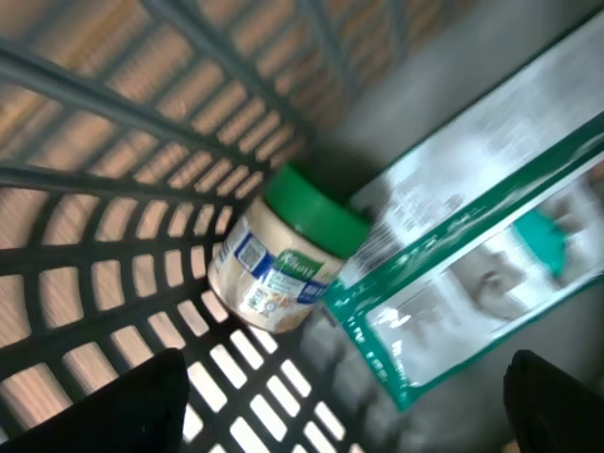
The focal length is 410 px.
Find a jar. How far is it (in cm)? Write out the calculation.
Location: (293, 239)
Edges: (237, 315), (326, 196)
Span in pixels = sqrt((326 - 237)**2 + (315 - 196)**2) = 149 px
Real span ~ 8.2 cm
Distance = focal length * real span / span in pixels = 410 * 8.2 / 149 = 22.6 cm
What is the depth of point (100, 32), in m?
0.10
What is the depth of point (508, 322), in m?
0.26
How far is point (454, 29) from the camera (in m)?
0.26
